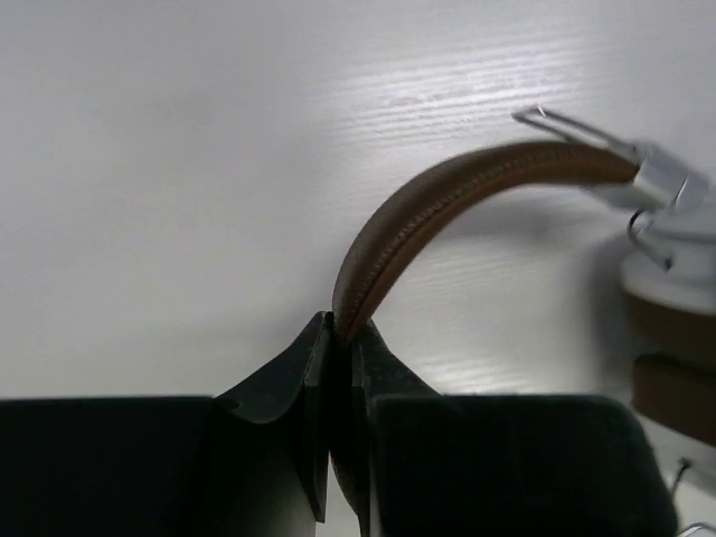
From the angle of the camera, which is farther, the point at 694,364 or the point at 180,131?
the point at 180,131

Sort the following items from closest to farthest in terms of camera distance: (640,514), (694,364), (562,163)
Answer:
1. (640,514)
2. (562,163)
3. (694,364)

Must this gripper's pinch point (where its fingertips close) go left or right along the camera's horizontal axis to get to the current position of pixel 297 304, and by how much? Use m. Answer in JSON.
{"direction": "left", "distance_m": 0.024}

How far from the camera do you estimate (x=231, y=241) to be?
0.201 metres

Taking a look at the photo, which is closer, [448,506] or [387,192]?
[448,506]

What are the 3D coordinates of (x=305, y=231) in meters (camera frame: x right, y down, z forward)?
(-0.025, -0.020, 0.200)

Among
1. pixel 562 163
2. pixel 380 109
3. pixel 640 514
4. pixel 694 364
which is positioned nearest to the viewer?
pixel 640 514

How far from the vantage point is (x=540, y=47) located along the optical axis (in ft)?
0.628

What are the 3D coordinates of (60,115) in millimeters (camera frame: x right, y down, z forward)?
(-134, -71, 193)

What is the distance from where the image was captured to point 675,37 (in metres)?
0.191

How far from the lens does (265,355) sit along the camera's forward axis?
0.679 ft

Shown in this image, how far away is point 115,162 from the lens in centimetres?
19.6

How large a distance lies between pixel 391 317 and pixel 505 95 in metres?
0.112

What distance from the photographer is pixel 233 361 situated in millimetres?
207

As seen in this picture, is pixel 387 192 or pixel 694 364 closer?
pixel 694 364

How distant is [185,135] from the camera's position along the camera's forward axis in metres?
0.195

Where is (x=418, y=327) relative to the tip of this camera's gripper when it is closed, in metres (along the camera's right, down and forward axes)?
(0.033, 0.008, 0.056)

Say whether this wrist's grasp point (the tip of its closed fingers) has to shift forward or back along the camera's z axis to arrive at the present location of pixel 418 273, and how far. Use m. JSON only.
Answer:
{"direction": "forward", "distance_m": 0.053}

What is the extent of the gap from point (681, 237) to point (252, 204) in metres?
0.169

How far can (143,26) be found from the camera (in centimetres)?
18.9

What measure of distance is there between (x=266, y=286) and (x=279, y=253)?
0.055 ft

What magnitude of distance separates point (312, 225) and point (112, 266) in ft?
0.312

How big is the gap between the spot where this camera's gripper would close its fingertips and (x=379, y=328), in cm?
5.9

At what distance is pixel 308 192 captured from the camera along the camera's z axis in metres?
0.198

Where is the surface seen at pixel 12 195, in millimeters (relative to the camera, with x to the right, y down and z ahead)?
(-159, -36, 197)

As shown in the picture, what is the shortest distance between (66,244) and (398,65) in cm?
17.2

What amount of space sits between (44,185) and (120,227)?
0.127 ft
